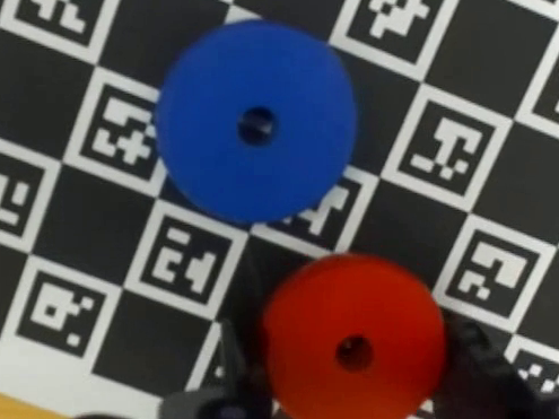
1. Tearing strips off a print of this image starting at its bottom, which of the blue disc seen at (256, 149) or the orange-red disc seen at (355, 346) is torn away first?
the orange-red disc
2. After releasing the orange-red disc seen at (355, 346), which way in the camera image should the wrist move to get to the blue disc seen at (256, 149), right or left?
left
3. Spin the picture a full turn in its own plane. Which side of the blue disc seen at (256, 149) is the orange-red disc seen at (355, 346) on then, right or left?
right
